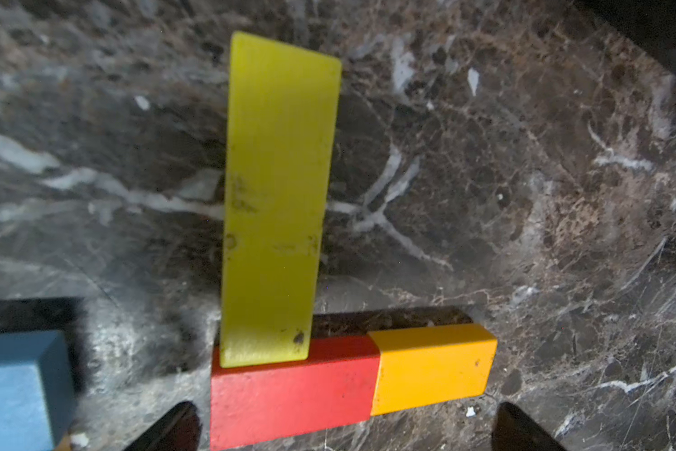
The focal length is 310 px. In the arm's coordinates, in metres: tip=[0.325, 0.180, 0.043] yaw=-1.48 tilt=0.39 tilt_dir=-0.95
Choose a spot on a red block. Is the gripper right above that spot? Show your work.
Red block: pixel (288, 395)
Spot straight below the gripper: (326, 371)
Error right in the image ≈ -0.015 m
Error up in the image ≈ -0.006 m
Image right, in the arm's axes = (cos(yaw), sin(yaw)) = (cos(-1.48), sin(-1.48)) = (0.091, -0.996)
Image up, in the arm's axes = (-sin(yaw), cos(yaw)) = (0.996, 0.091)
Move = error right * image right + error up * image up = -0.015 * (0.091, -0.996) + (-0.006) * (0.996, 0.091) = (-0.007, 0.014) m
Target = tip + move = (0.325, 0.180) + (-0.007, 0.014) = (0.318, 0.194) m
Length of the move = sqrt((-0.007)^2 + 0.014^2) = 0.016 m
Lined up (within 0.02 m)? 0.016 < 0.02, so yes
